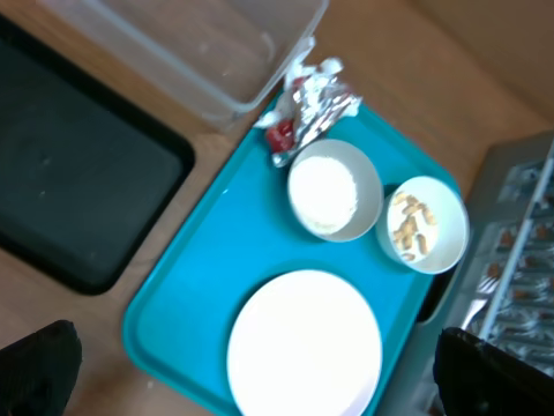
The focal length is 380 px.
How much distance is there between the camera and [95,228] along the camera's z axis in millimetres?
386

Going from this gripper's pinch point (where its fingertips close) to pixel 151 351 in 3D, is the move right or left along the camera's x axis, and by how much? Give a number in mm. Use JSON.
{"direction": "left", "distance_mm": 125}

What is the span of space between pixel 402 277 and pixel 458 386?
432mm

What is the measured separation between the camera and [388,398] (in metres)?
0.44

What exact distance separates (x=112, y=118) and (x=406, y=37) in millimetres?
447

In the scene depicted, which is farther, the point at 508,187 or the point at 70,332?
the point at 508,187

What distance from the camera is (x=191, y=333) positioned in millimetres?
401

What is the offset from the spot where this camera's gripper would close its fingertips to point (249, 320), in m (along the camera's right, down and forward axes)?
(-0.025, 0.091, 0.318)

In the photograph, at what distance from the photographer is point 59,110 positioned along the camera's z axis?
0.39 meters

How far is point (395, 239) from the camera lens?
49.5 centimetres

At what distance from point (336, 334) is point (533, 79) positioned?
50.8 centimetres

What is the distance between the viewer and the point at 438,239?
0.51m

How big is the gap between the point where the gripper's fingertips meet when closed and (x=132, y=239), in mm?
337

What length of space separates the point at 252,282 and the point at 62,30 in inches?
14.04

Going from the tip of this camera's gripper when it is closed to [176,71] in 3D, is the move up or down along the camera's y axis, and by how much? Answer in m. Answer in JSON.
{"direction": "up", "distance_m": 0.166}

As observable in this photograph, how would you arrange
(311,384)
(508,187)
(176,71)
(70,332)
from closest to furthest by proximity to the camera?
(70,332) < (176,71) < (311,384) < (508,187)

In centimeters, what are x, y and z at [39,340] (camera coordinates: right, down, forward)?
(-5.1, 2.8, 7.7)

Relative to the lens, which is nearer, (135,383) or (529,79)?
(135,383)

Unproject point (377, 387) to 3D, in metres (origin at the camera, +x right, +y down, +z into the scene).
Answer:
(0.120, 0.213, 0.449)

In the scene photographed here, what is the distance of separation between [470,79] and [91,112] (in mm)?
561

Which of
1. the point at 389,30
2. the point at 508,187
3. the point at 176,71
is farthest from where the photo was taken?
the point at 389,30

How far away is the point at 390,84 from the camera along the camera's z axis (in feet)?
1.82

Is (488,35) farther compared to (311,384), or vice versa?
(488,35)

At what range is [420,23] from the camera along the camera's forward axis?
59.5cm

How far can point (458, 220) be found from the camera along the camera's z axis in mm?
495

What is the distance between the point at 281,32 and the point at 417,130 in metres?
0.24

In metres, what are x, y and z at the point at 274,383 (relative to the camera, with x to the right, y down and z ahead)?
(-0.003, 0.194, 0.415)
